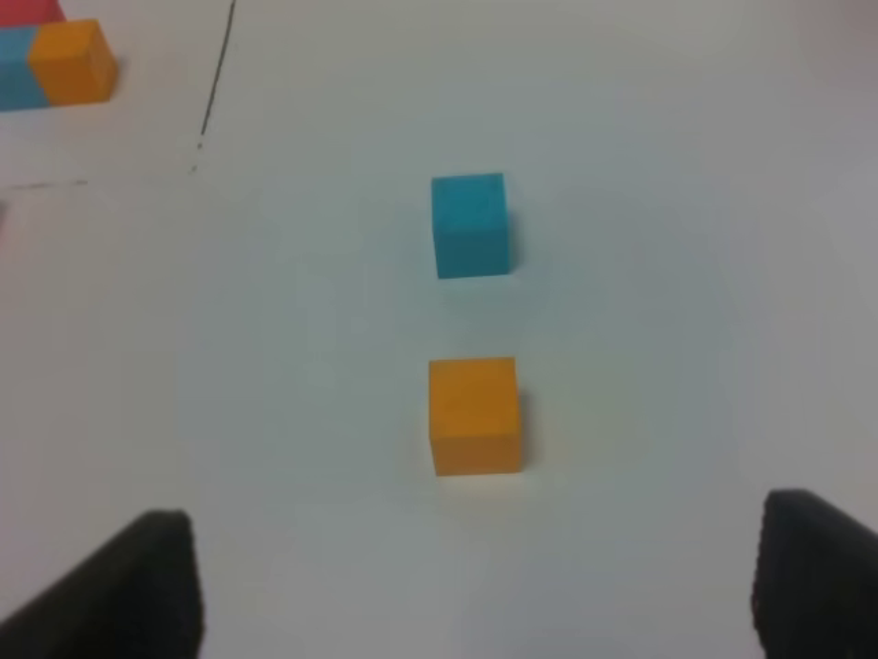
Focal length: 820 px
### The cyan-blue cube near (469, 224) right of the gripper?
yes

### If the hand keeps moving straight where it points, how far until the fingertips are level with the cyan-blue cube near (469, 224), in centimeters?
32.3cm along the approach axis.

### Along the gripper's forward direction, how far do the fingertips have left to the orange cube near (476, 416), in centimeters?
22.3cm more.

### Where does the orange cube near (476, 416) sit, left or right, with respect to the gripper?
For the orange cube near (476, 416), it's right.

